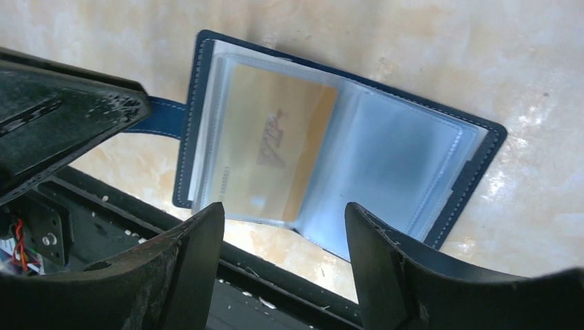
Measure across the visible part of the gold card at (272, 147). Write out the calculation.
Real span ≈ 5.4 cm
Edge pixels: (220, 134), (316, 159)
Span in pixels = √((316 - 220)² + (159 - 134)²) = 99 px
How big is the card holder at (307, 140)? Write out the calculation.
Real span ≈ 14.8 cm
Edge pixels: (187, 115), (465, 203)
Span in pixels = √((465 - 187)² + (203 - 115)²) = 292 px
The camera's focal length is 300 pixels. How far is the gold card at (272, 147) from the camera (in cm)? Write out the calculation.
Depth = focal length × real span / span in pixels = 300 × 5.4 / 99 = 16.4 cm
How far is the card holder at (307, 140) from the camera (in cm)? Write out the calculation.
Depth = focal length × real span / span in pixels = 300 × 14.8 / 292 = 15.2 cm
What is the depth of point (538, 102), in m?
0.130
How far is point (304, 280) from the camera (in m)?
0.209
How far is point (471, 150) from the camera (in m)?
0.138
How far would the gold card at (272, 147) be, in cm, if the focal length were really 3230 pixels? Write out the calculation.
Depth = focal length × real span / span in pixels = 3230 × 5.4 / 99 = 176.2 cm
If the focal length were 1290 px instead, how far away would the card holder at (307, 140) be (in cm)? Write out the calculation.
Depth = focal length × real span / span in pixels = 1290 × 14.8 / 292 = 65.4 cm
